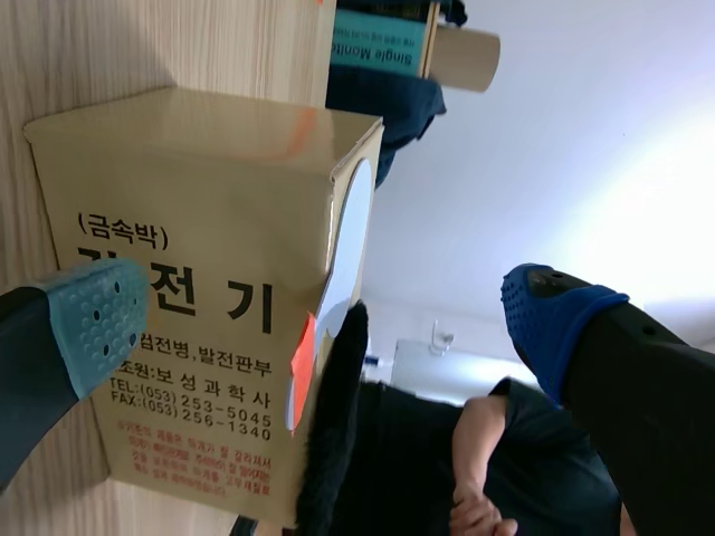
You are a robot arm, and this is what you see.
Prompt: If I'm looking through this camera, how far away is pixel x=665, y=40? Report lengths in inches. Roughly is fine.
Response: It's about 37 in away.

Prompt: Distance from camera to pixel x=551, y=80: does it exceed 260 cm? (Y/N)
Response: N.

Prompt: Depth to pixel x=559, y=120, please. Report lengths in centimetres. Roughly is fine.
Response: 118 cm from the camera.

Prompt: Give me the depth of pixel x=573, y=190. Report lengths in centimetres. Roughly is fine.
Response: Somewhere near 140 cm.

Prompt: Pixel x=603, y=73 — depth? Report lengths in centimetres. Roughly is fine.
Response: It's about 103 cm away.

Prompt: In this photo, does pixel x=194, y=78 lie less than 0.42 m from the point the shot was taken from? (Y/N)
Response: Y.

